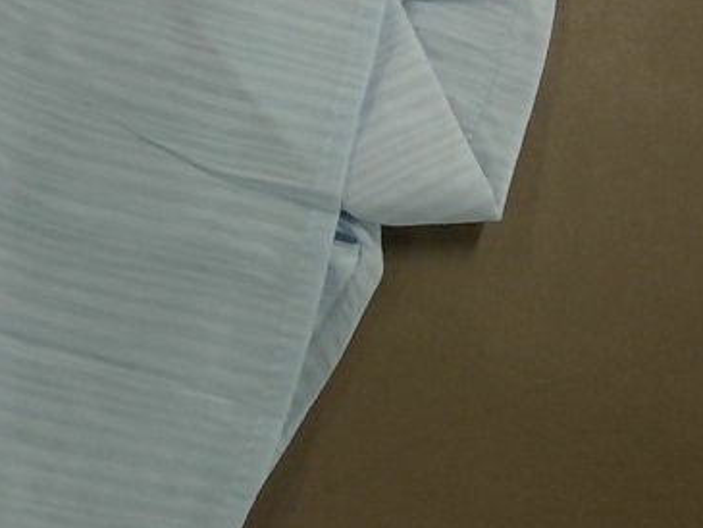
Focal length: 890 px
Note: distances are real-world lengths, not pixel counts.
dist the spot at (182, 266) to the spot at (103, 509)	7 cm.
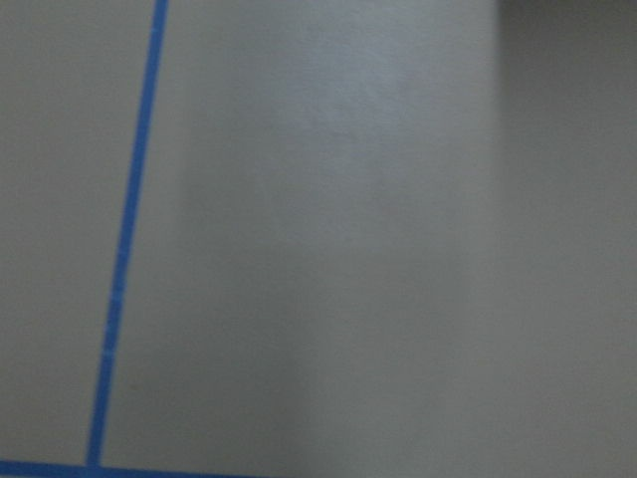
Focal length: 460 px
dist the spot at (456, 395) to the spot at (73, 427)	27 cm.
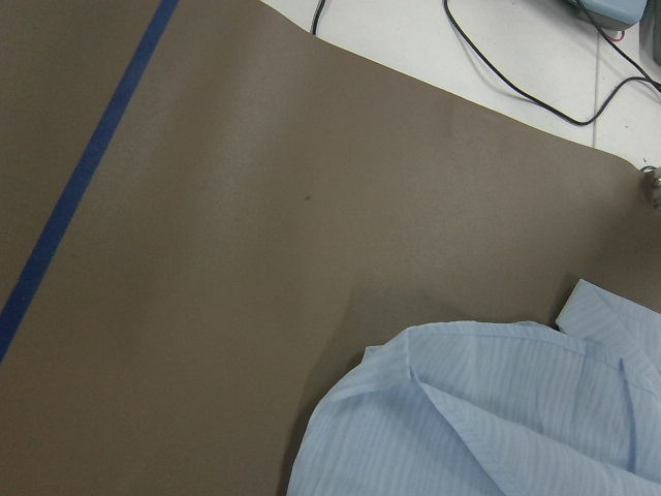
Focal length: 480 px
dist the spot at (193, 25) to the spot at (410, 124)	16 cm.
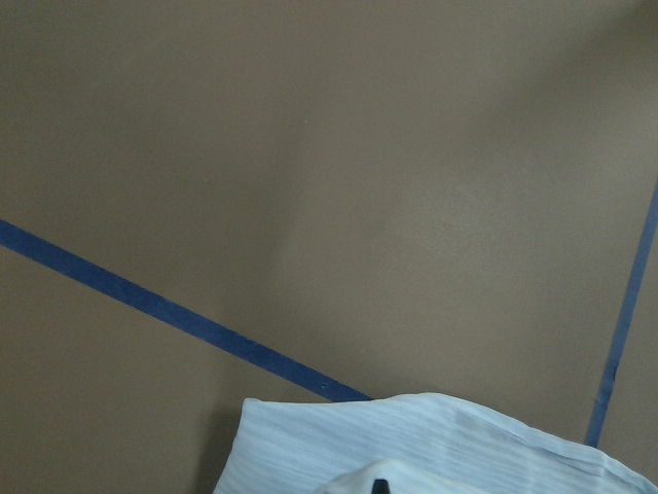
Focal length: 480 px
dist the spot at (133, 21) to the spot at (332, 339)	18 cm.
